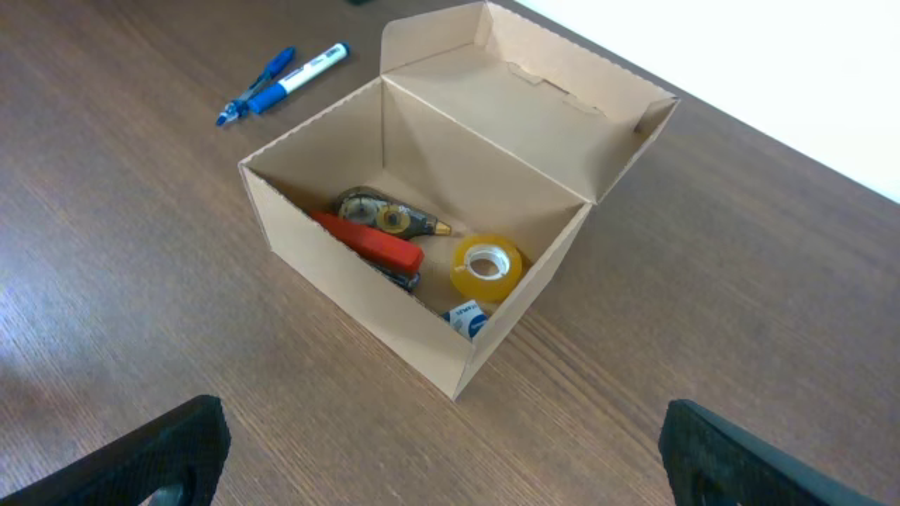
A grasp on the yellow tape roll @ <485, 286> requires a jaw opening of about 5.5 centimetres.
